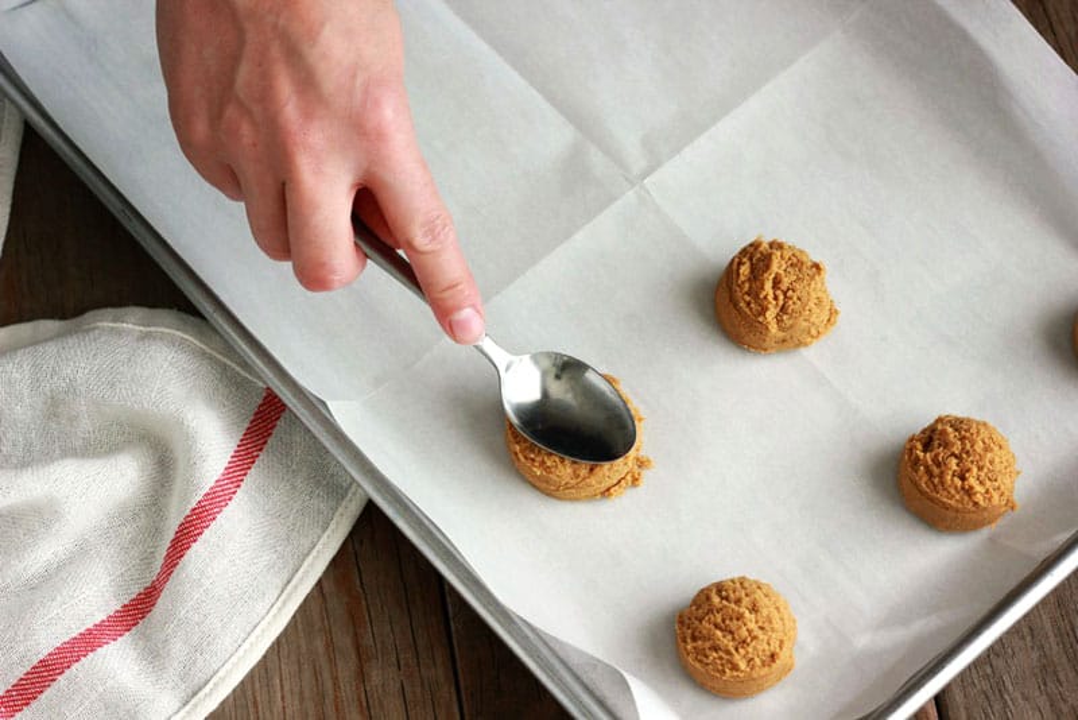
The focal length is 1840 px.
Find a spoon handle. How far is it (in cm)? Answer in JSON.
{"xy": [413, 283], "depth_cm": 60.5}
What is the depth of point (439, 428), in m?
0.672
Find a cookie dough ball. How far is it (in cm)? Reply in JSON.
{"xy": [576, 471], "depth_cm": 64.6}
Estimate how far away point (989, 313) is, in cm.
67.9
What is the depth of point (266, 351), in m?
0.676
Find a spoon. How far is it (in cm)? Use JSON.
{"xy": [539, 386], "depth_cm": 66.0}
